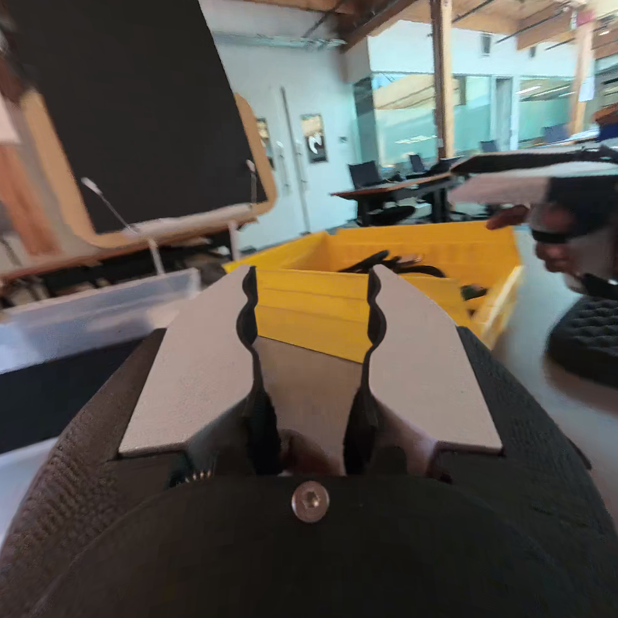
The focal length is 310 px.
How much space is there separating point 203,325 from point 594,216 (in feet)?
0.80

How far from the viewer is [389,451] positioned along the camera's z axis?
6.1 centimetres

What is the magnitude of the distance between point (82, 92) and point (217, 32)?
15.416 feet

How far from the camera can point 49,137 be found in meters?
0.42

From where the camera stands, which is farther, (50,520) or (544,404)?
(544,404)

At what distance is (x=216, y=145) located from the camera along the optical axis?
1.728ft

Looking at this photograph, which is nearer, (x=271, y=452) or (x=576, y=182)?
(x=576, y=182)

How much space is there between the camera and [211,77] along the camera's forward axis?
527mm

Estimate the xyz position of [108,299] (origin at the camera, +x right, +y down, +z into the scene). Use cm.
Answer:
(-24.4, -1.4, 38.0)

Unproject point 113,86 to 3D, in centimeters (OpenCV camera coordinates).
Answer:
(-29.7, -34.3, 45.3)

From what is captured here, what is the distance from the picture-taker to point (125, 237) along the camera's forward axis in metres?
0.46

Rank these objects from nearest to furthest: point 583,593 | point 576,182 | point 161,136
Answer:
point 583,593, point 576,182, point 161,136

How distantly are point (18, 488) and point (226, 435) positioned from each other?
0.956 feet

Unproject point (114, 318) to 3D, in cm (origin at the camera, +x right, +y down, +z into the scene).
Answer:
(-24.4, 0.9, 39.3)

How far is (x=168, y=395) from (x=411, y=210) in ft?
11.14

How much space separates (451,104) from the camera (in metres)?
4.04

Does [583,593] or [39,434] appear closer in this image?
[583,593]

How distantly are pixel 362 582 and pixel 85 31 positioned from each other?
2.270 ft

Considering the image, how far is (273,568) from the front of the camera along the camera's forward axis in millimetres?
45

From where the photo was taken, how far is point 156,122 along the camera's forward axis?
48.0 centimetres

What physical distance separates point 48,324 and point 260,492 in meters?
0.43

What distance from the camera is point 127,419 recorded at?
68mm

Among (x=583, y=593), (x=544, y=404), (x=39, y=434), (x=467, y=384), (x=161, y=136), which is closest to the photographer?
(x=583, y=593)
